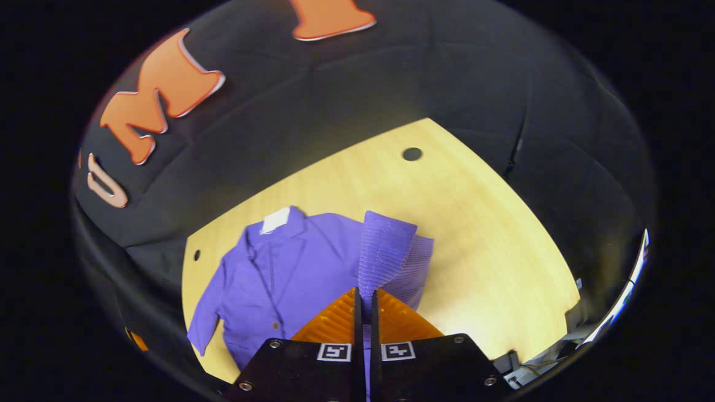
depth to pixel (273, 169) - 545mm
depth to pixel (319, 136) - 500mm
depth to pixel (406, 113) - 522mm
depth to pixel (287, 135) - 455mm
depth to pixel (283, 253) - 419mm
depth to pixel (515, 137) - 597mm
